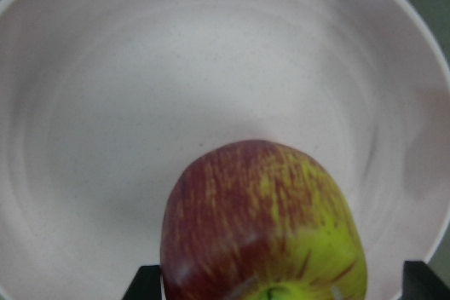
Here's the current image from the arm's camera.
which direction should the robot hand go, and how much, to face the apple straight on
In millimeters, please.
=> 8mm left, 27mm up
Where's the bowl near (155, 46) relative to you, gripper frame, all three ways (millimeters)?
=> 47mm left, 90mm up, 4mm back
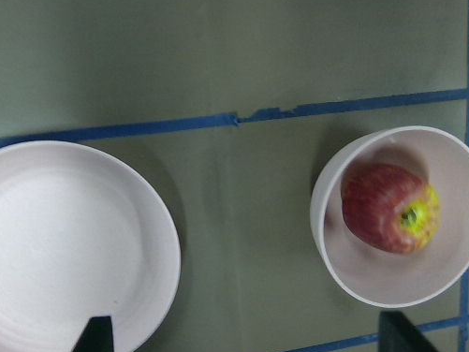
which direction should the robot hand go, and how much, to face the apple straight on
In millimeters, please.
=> 132mm right, 7mm up
